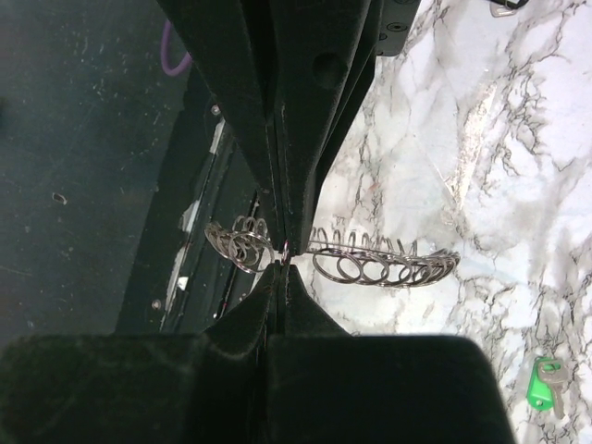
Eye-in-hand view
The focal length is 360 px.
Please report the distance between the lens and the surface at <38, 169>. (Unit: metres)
0.482
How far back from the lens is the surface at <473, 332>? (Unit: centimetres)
35.0
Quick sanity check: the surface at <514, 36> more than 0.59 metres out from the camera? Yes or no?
no
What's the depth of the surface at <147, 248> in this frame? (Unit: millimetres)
437
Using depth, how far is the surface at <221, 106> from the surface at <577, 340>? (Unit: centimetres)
38.6
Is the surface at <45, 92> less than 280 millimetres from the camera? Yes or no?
no
